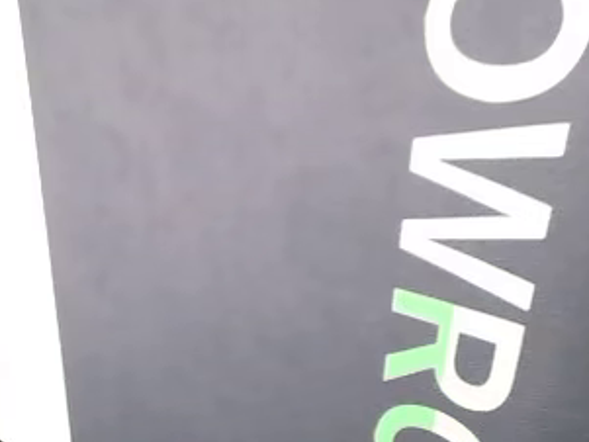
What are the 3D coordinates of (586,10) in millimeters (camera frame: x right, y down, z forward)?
(66, -47, 172)

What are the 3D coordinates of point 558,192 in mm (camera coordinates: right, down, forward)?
(66, -7, 185)

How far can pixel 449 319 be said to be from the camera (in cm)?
21.2

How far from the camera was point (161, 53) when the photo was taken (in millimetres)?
250

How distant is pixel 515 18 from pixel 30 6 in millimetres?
197

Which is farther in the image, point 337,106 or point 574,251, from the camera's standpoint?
point 337,106

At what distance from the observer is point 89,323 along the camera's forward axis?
0.32m

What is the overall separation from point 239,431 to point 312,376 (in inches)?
2.07

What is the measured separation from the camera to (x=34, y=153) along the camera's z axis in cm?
31.2

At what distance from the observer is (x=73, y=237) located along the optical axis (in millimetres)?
310

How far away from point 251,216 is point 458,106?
8.2 centimetres

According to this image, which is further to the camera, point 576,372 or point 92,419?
point 92,419

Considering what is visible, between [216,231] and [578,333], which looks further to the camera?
[216,231]

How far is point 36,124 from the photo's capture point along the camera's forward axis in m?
0.30

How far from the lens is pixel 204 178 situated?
0.831 feet

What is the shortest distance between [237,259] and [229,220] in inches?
0.59

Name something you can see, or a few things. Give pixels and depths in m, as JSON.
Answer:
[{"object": "mat", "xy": [226, 106], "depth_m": 0.238}]

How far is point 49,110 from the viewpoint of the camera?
295 mm
